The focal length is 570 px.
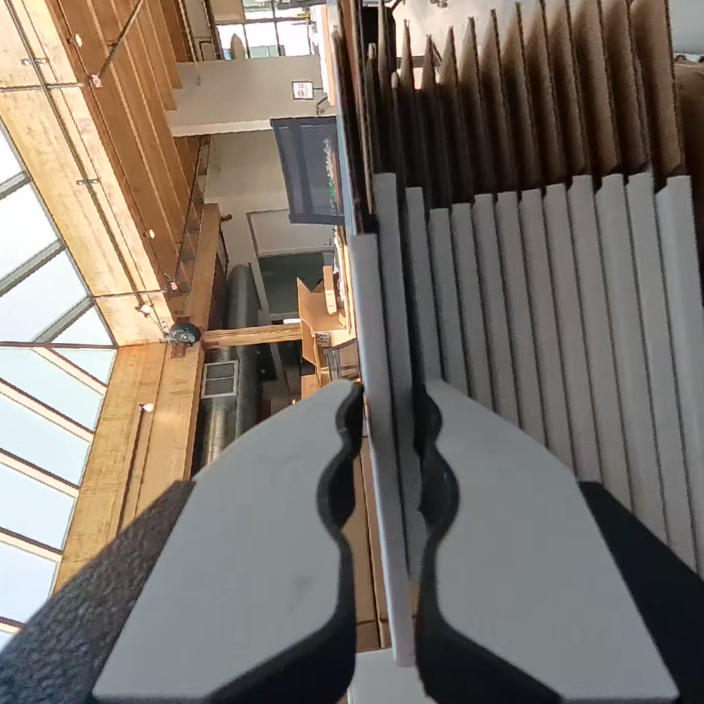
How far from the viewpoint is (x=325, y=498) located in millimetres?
89

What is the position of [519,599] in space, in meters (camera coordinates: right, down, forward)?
(0.022, 0.032, 0.069)

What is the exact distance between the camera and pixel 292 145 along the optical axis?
2517 mm

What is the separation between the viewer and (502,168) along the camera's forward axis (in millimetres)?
154

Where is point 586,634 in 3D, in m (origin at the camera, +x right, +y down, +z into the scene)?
(0.029, 0.035, 0.063)

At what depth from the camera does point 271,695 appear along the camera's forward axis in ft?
0.20

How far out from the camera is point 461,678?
0.211ft

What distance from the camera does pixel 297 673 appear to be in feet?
0.21

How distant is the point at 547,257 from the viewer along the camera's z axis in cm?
14.3

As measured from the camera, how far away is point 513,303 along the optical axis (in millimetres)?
141

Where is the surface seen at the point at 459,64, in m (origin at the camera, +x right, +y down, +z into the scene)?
(0.031, -0.078, 0.170)

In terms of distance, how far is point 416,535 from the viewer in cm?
12.9
